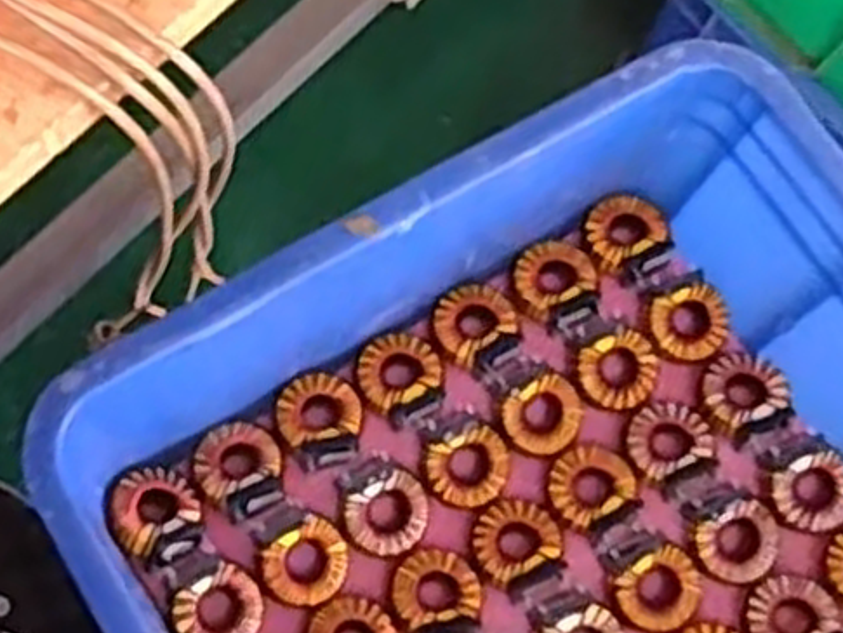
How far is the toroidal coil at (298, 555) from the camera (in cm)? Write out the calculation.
Edge pixels: (270, 593), (343, 539)
Real size ~ 5.0 cm
Apparent size = sqrt((343 - 270)**2 + (593 - 539)**2) = 91 px
Focal length ~ 1250 px
Depth = focal length * real size / apparent size = 1250 * 5.0 / 91 = 68.7 cm
